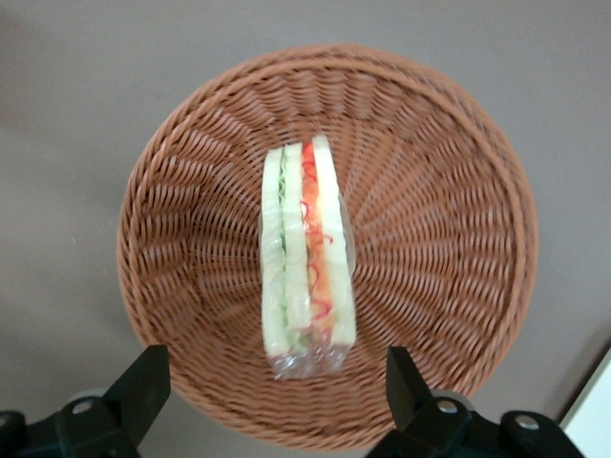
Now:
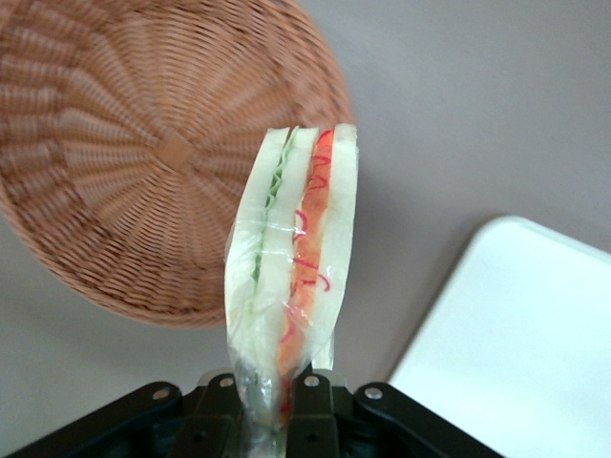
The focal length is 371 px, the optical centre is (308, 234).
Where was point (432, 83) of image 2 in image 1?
[584, 203]
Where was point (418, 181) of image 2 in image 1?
[562, 295]
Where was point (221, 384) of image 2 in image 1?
on the gripper
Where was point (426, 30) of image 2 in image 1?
[582, 154]
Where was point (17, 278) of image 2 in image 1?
[107, 387]
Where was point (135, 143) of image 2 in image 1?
hidden
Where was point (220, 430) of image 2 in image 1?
on the gripper
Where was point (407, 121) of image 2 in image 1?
[556, 237]
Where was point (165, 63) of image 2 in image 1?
hidden
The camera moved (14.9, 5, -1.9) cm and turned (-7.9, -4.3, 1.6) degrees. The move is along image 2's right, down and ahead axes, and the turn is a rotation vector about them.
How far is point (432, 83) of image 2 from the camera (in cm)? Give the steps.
In image 1: (584, 203)
Lens distortion: small
With the camera's turn undone = (584, 203) rotated by (7.9, 4.3, -1.6) degrees = (636, 138)
Shift in x = 636 − 432 = 204 px
Pixels from centre = 636 − 308 = 328 px
Depth = (focal length × move right − pixels from centre × move ahead) / shift = (371 × 14.9 − 328 × (-1.9)) / 204 = (5527.9 − (-623.2)) / 204 = 6151.1 / 204 = 30.2 cm
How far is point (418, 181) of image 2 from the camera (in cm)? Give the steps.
In image 1: (562, 295)
Lens distortion: small
With the camera's turn undone = (562, 295) rotated by (7.9, 4.3, -1.6) degrees = (603, 237)
Shift in x = 603 − 418 = 185 px
Pixels from centre = 603 − 308 = 295 px
Depth = (focal length × move right − pixels from centre × move ahead) / shift = (371 × 14.9 − 295 × (-1.9)) / 185 = (5527.9 − (-560.5)) / 185 = 6088.4 / 185 = 32.9 cm
